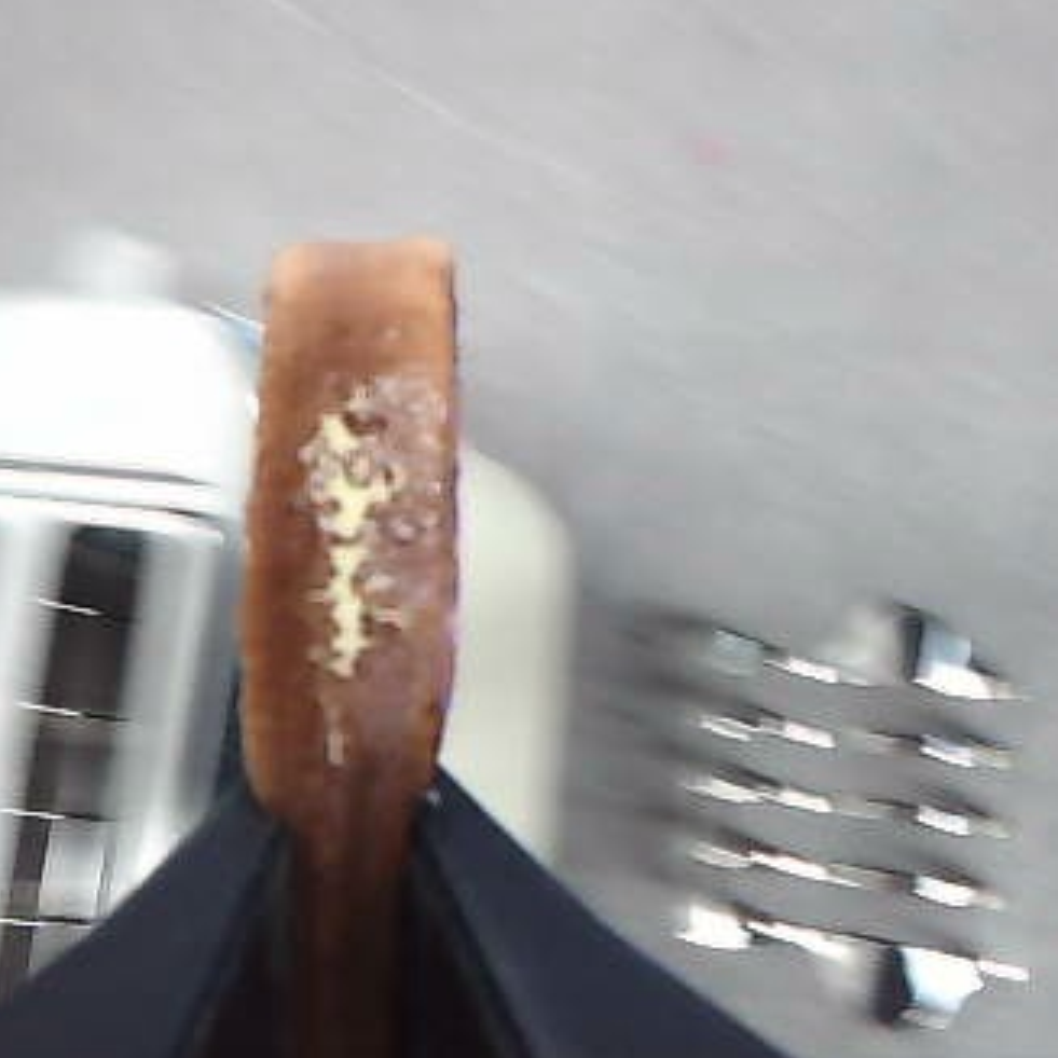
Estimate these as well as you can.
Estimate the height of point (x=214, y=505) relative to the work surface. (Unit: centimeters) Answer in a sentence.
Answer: Measured up from the work surface, point (x=214, y=505) is at 17.8 cm.
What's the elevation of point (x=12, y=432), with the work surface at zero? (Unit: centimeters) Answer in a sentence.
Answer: Measured up from the work surface, point (x=12, y=432) is at 17.8 cm.
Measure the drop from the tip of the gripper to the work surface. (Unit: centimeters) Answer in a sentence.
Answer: The tool tip's height over the work surface is 32.8 cm.
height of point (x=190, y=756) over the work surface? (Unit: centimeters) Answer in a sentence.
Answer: Relative to the work surface, the height of point (x=190, y=756) is 17.9 cm.
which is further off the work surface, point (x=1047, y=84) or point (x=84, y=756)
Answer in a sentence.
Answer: Of point (x=1047, y=84) and point (x=84, y=756), point (x=84, y=756) is higher.
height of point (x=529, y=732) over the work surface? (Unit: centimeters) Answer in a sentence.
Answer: Point (x=529, y=732) is 4.1 cm above the work surface.
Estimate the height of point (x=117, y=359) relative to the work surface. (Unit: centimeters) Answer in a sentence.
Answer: Point (x=117, y=359) is 17.8 cm above the work surface.
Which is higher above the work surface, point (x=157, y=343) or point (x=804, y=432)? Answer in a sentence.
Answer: The one that's higher is point (x=157, y=343).
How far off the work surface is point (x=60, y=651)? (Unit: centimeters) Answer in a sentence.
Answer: Relative to the work surface, the height of point (x=60, y=651) is 17.0 cm.
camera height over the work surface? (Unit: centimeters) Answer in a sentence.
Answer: The lens's height over the work surface is 44.7 cm.
